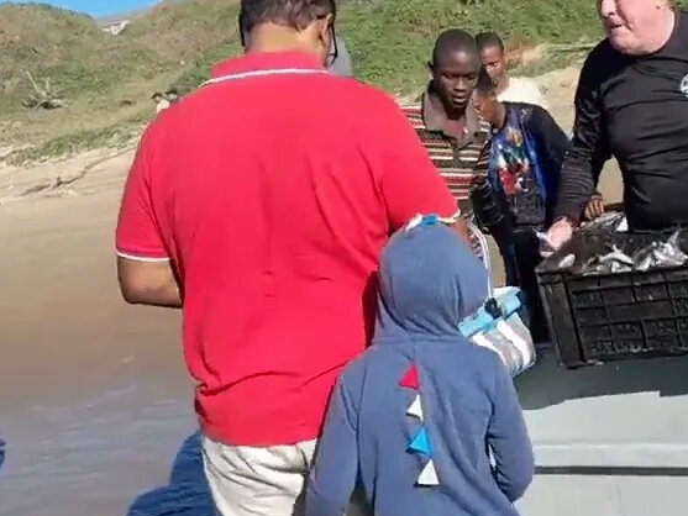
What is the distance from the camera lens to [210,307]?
112 inches

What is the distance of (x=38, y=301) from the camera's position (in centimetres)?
1216

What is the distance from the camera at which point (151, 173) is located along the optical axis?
2.89 m

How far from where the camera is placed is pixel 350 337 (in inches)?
113

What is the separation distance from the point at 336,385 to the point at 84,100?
35.6m

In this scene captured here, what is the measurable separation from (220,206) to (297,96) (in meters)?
0.29

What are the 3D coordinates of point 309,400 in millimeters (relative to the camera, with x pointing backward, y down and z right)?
(-2827, 321, -76)

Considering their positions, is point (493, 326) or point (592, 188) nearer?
point (493, 326)

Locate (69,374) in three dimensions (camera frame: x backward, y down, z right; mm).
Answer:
(-9331, 847, -1962)

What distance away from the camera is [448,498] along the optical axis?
274 cm

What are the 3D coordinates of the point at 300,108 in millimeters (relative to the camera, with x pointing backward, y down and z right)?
(-2754, -327, -92)

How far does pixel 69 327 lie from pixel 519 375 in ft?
23.7

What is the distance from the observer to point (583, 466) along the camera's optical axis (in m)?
2.98

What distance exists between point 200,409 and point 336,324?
0.39 m

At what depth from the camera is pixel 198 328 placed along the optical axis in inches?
114

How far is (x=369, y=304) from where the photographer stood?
2.90 m

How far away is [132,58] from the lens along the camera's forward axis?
41.7 metres

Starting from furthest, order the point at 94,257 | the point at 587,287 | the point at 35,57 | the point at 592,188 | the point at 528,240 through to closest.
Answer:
the point at 35,57
the point at 94,257
the point at 528,240
the point at 592,188
the point at 587,287

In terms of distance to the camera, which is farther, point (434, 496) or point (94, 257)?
point (94, 257)

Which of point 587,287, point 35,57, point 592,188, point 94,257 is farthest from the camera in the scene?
point 35,57

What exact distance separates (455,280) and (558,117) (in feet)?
45.9

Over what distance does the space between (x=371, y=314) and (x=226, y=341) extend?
334 millimetres
